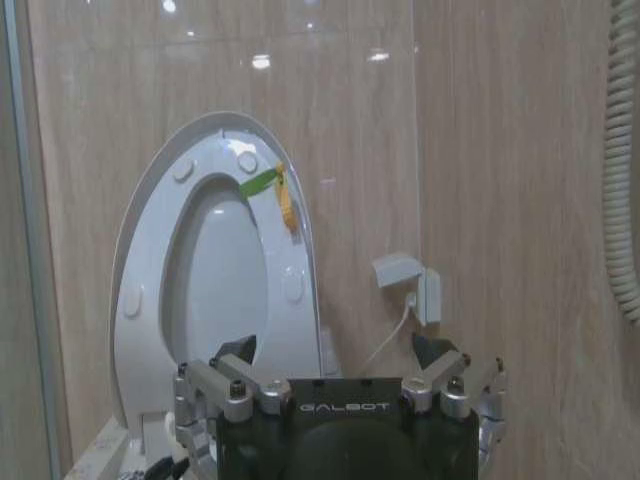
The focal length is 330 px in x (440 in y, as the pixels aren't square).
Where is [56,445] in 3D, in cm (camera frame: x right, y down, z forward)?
(-78.9, 45.9, 95.3)

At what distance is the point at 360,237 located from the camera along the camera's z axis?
0.95 m

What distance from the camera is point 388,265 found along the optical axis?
2.743 ft

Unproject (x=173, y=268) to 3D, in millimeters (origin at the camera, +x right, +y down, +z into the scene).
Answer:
(-284, 39, 620)

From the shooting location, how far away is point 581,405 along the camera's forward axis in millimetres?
373

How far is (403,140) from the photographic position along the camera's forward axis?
0.93 m

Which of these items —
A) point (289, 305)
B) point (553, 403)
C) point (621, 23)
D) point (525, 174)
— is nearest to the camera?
point (621, 23)

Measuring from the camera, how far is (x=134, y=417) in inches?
23.81

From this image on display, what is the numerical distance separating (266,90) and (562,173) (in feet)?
2.42

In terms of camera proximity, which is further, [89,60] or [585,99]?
[89,60]

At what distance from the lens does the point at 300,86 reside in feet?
3.00

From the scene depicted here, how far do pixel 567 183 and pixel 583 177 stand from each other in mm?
24

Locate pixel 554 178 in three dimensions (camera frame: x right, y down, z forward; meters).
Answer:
(0.295, -0.059, 0.402)

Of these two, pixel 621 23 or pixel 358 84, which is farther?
pixel 358 84

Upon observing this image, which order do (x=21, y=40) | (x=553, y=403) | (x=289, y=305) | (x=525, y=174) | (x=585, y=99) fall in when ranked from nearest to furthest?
1. (x=585, y=99)
2. (x=553, y=403)
3. (x=525, y=174)
4. (x=289, y=305)
5. (x=21, y=40)

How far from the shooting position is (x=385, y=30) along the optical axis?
911 mm

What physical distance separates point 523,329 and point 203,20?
0.94 m

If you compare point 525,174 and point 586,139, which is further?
point 525,174

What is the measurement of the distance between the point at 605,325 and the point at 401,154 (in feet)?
2.15

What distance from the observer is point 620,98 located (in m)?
0.28

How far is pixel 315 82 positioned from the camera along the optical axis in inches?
36.06

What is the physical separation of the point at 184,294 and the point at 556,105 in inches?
25.44

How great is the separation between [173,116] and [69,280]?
0.48 metres
